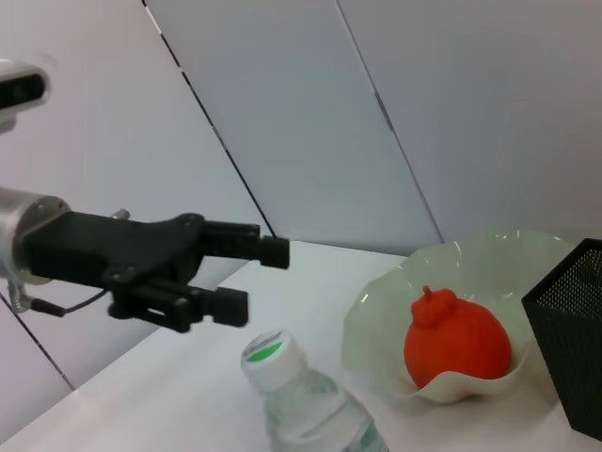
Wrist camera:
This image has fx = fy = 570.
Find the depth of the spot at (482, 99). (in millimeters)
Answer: 511 millimeters
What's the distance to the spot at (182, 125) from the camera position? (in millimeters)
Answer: 912 millimeters
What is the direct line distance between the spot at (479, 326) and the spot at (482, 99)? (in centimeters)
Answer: 20.2 centimeters
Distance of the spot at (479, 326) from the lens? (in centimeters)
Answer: 45.0 centimeters
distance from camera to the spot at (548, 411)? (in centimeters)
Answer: 41.8 centimeters
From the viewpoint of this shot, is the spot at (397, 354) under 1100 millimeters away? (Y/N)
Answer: Y
